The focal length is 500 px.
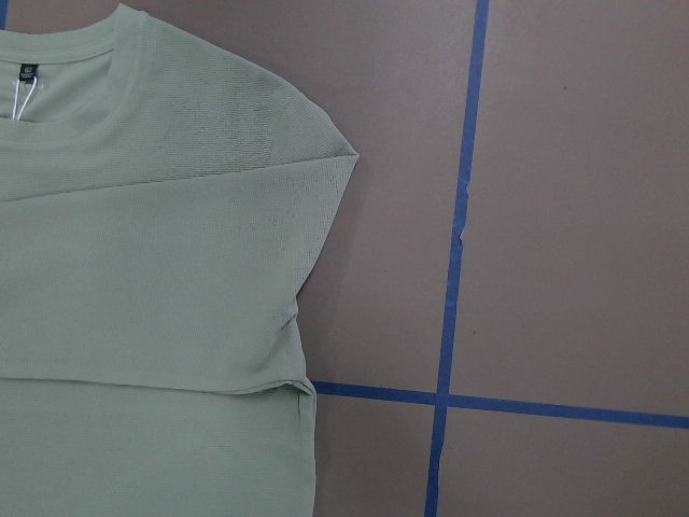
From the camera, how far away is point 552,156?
409mm

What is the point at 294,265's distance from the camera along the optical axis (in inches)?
15.93

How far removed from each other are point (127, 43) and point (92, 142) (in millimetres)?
87

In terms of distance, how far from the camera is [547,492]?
0.402 meters

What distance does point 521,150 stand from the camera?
16.11 inches

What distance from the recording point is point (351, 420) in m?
0.404

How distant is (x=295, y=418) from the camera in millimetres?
401

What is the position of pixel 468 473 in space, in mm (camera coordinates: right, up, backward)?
(99, -175, -402)

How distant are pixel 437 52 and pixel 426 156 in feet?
0.286

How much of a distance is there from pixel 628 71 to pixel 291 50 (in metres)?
0.279

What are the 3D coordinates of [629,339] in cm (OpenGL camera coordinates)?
(23.1, -6.8, -40.5)

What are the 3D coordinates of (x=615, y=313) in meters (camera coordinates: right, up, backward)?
(0.220, -0.047, -0.406)

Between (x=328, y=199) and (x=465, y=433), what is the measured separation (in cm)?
21.9

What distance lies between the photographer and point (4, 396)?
400 mm

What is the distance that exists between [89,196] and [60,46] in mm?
128

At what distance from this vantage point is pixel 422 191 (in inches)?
16.09

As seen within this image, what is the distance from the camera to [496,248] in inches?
16.03

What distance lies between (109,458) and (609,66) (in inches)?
20.43
